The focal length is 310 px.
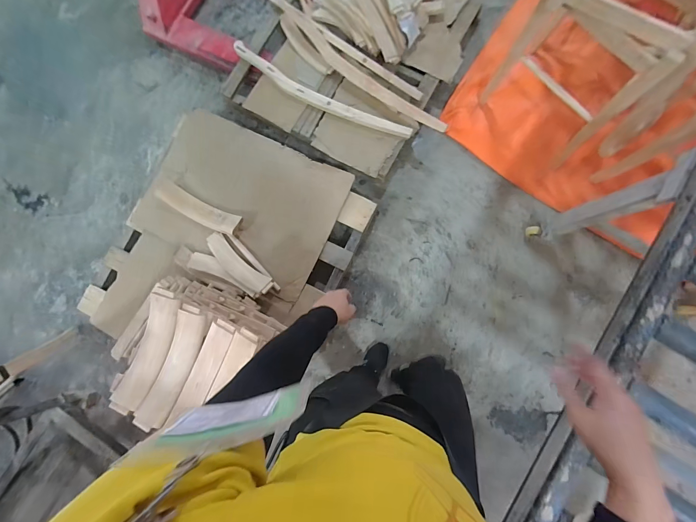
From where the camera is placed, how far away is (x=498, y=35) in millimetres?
1569

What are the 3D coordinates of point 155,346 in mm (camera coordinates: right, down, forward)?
(-591, 264, 950)

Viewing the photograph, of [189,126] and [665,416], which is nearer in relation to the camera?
[665,416]

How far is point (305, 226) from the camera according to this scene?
1348 millimetres

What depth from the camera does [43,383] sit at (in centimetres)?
145.1

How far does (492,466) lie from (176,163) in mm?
1817

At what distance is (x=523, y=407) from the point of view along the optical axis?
125.3 cm

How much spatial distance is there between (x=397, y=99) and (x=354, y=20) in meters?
0.430

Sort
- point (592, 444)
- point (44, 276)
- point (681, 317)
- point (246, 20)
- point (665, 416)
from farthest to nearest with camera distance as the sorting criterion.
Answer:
point (246, 20)
point (44, 276)
point (681, 317)
point (665, 416)
point (592, 444)

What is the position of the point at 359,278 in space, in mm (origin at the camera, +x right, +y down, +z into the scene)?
(53, 80, 1401)

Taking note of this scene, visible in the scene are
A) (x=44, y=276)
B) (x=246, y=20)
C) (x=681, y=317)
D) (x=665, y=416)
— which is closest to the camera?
(x=665, y=416)

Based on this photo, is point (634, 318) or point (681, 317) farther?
point (681, 317)

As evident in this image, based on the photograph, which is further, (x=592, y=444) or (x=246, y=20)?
(x=246, y=20)

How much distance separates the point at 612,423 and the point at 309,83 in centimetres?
156.4

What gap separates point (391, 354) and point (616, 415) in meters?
1.015

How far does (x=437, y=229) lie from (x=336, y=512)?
4.427ft

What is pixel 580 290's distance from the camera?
51.32 inches

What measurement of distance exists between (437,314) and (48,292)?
6.115ft

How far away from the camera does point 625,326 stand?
659 millimetres

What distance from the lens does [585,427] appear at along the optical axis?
1.144 feet

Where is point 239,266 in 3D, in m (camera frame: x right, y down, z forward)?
(-0.460, 0.024, 1.312)

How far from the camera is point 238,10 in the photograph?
169.8 centimetres

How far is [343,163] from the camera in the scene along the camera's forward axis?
57.27 inches
